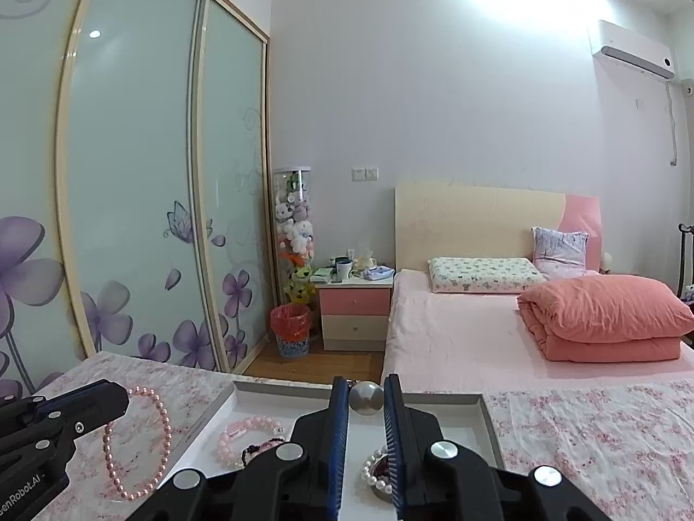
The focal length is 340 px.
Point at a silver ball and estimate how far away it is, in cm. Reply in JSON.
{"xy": [366, 398], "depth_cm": 12.0}
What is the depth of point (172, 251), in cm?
131.3
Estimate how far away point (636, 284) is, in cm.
103.7
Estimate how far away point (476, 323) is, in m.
1.415
